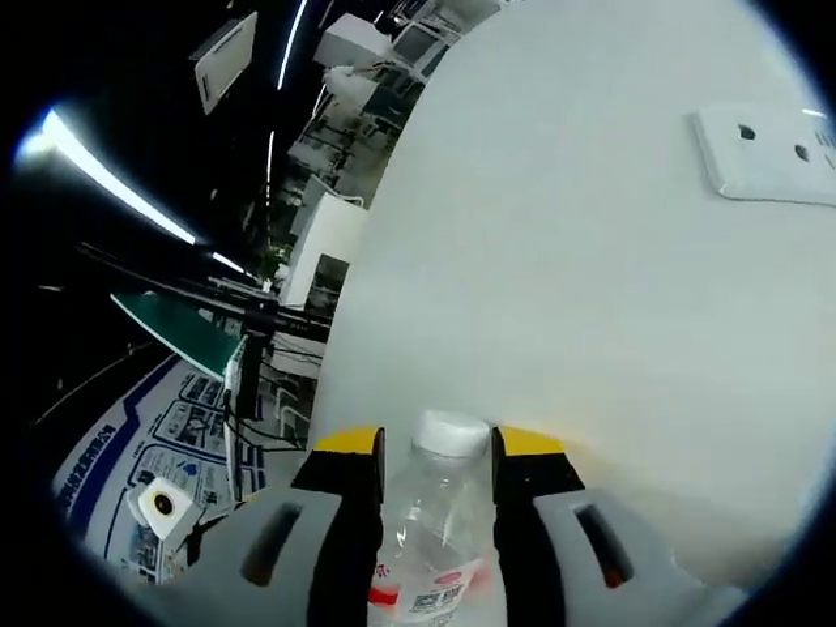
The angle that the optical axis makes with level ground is 30°.
